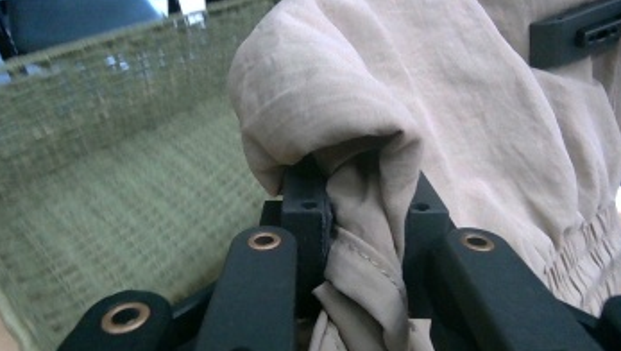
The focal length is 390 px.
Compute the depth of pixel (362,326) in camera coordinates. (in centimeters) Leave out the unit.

7.9

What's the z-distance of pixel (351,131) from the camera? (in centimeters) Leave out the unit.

8.1

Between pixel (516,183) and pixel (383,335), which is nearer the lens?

pixel (383,335)

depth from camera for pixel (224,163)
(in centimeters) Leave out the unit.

41.2

